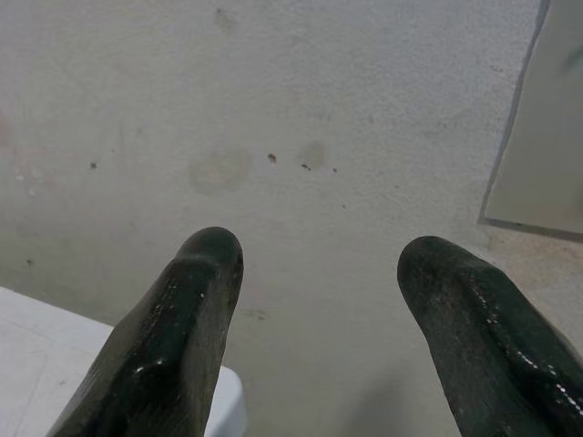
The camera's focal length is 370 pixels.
Work out which of the spot at pixel [423, 252] and the spot at pixel [260, 131] is closer to the camera. The spot at pixel [423, 252].
The spot at pixel [502, 283] vs the spot at pixel [455, 96]: is the first one nearer the camera? Yes.
If I'm looking through this camera, how far away is the spot at pixel [326, 174]? [centimeters] 33.3 centimeters.
Depth reading at the spot at pixel [309, 295]? [centimeters] 39.2 centimeters.
How far away from the viewer does the spot at pixel [476, 249] sit? [centimeters] 30.9 centimeters.
Could you tell me how far apart the spot at pixel [502, 283] and the spot at pixel [476, 249] really are? [centimeters] 26.2 centimeters.
